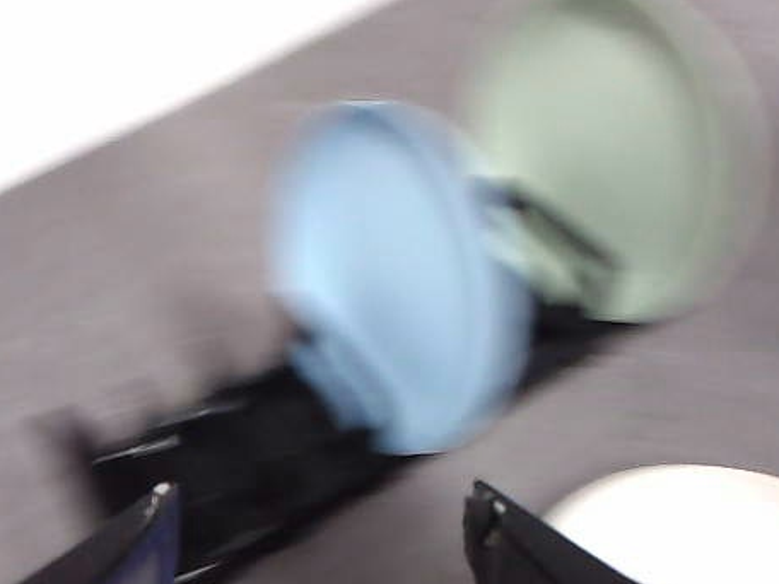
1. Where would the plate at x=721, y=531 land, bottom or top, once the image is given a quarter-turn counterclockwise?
top
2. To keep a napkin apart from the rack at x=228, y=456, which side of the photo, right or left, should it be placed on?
right
